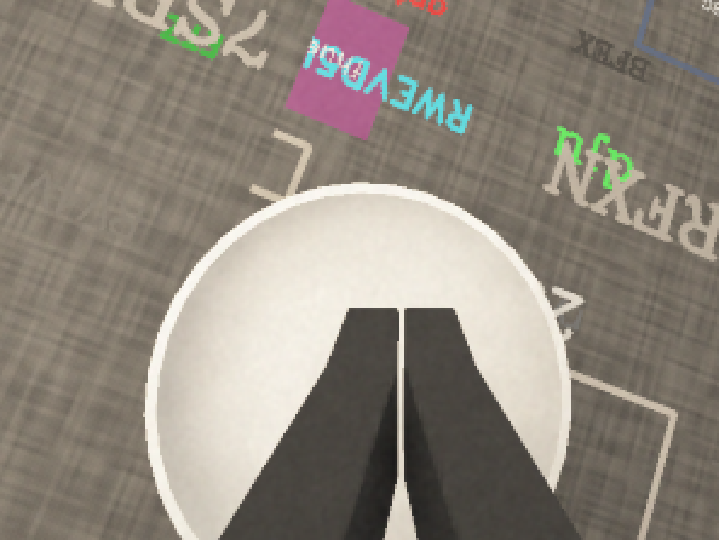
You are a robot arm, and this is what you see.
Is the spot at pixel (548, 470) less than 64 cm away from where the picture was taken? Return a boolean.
true

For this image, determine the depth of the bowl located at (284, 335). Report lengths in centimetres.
30.0 cm

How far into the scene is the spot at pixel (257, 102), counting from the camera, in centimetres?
30.7 cm

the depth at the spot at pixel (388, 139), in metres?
0.315 m

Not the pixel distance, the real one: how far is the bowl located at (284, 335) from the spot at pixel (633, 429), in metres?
0.131 m

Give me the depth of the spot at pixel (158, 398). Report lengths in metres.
0.252 m

